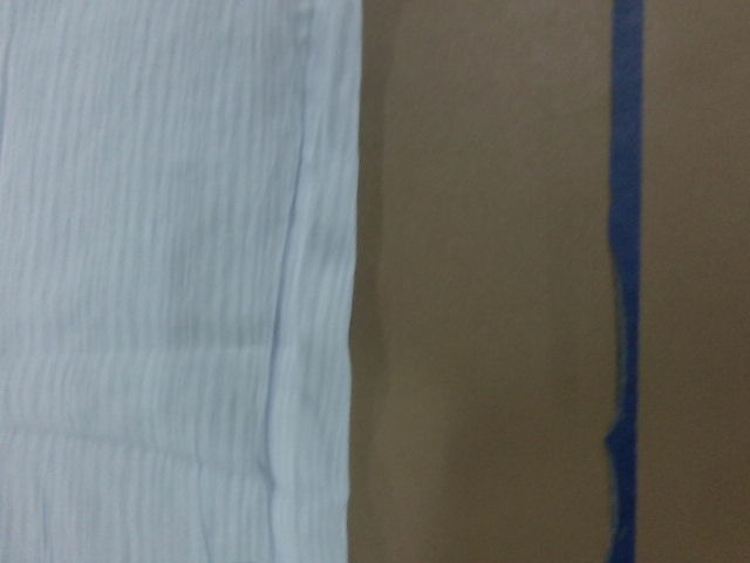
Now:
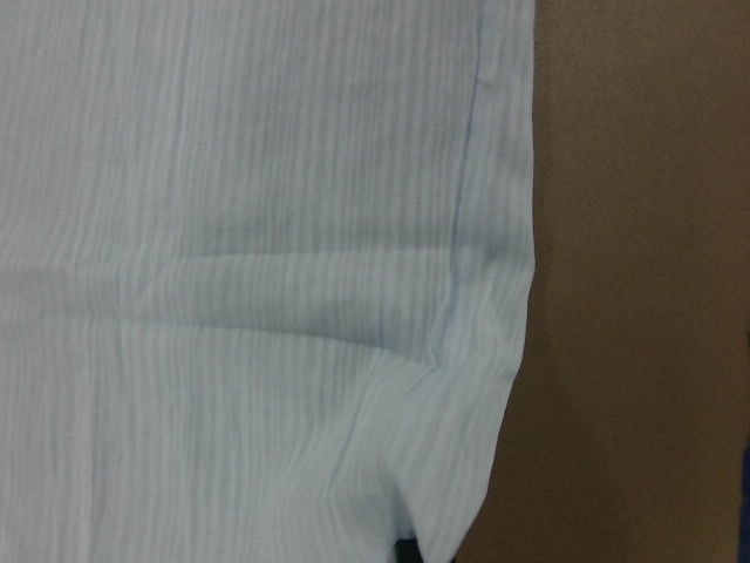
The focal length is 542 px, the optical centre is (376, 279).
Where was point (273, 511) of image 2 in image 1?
out of view
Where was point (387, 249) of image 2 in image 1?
[207, 348]
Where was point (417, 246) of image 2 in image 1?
[239, 345]
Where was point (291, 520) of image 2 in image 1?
out of view
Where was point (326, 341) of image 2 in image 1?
[142, 452]
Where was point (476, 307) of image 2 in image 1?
[298, 414]
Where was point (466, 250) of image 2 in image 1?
[289, 350]
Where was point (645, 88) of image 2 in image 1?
[483, 164]
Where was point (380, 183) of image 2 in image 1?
[200, 274]
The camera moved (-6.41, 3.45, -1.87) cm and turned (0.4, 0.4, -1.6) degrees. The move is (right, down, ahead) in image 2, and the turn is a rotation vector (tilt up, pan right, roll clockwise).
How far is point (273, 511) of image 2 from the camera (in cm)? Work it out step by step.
Same point in image 1: out of view, so can't triangulate
Depth ≈ 19.5 cm
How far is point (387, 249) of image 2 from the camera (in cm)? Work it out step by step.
Same point in image 1: (207, 348)
Lens distortion: small
Corrected for the turn = (207, 348) rotated by (-0.4, -0.4, 1.6) degrees = (201, 347)
Parallax in x = 201 - 387 = -186 px
Pixels from centre = 201 - 376 = -175 px
Depth = (focal length * move right - pixels from centre * move ahead) / parallax = (542 * (-6.41) - (-175) * (-1.87)) / (-186) = (-3474.22 - 327.25) / (-186) = -3801.47 / (-186) = 20.4 cm
